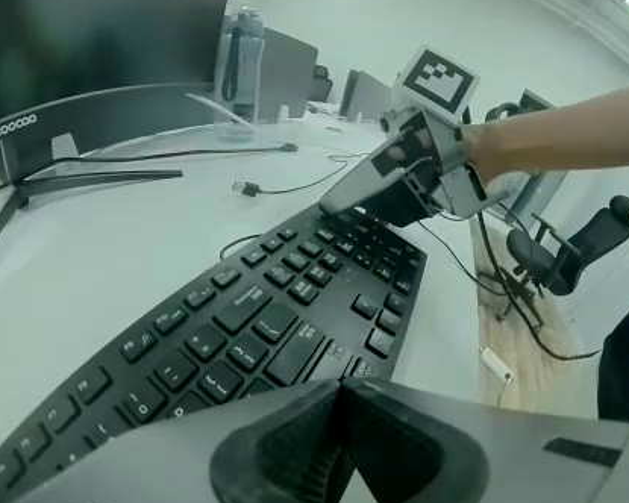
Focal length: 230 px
Given the keys located at (246,338) and point (432,293), return the one closer to the camera.
Answer: keys located at (246,338)
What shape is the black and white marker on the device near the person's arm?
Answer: It's square.
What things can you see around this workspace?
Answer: I can see a keyboard, a monitor, a water bottle, some cables, an office chair, and a person's arm with a gripper device that has a square marker on it.
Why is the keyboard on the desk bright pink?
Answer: The keyboard isn't pink; it's black.
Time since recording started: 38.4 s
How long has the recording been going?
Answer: The recording has been going for 38.4 seconds.
